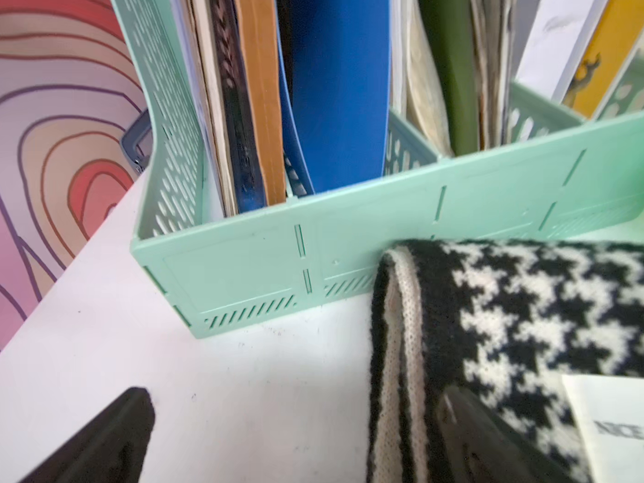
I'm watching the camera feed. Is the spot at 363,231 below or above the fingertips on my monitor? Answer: In the photo, the spot at 363,231 is above the fingertips.
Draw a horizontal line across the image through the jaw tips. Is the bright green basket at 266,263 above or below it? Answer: In the image, the bright green basket at 266,263 is above the jaw tips.
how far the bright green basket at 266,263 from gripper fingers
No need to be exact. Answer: Estimated at 9 centimetres.
